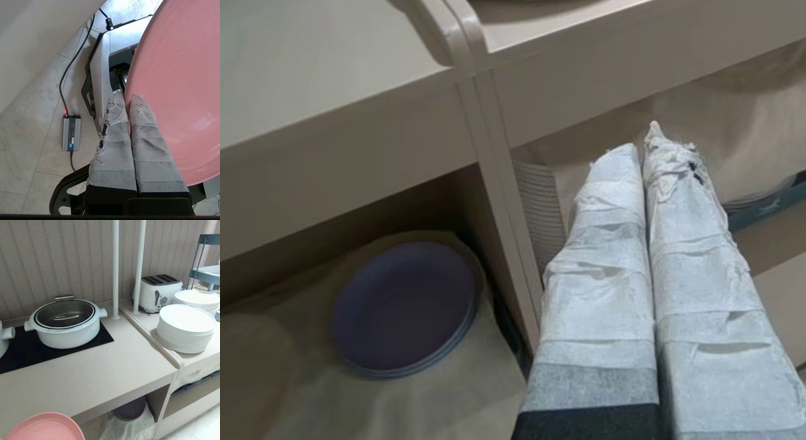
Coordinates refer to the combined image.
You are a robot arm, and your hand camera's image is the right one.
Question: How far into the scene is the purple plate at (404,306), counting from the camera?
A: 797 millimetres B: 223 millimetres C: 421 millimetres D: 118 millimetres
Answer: A

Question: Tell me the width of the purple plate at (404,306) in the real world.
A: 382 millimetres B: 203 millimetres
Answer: B

